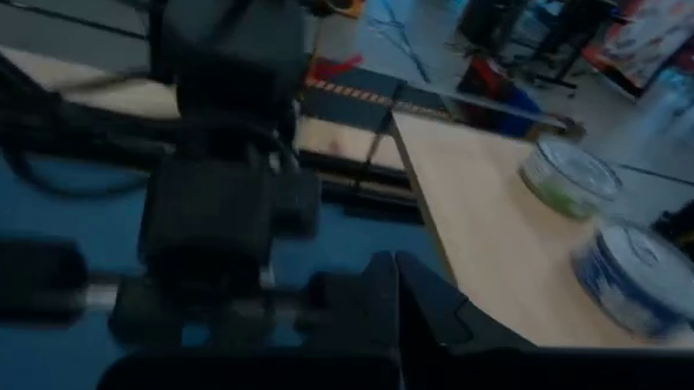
**Question:** Point x=489, y=20 further away than point x=61, y=251? Format: JSON
**Answer:** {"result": true}

**Question:** Distance between point x=32, y=105 and point x=489, y=20 please
Use centimeters. Format: JSON
**Answer:** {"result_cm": 458.4}

**Question:** Report the point-to-point distance between point x=581, y=29 and point x=148, y=320. Use centimeters. Format: JSON
**Answer:** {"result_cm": 482.7}

**Question:** In this image, which is closer: point x=581, y=29 or point x=148, y=320? Format: JSON
**Answer:** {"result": "point x=148, y=320"}

